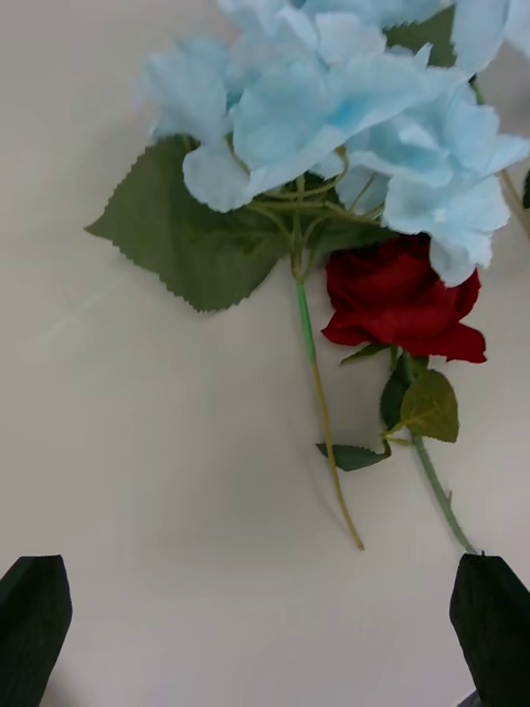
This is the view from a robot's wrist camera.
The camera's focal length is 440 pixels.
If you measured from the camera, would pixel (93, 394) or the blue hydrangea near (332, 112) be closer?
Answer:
the blue hydrangea near (332, 112)
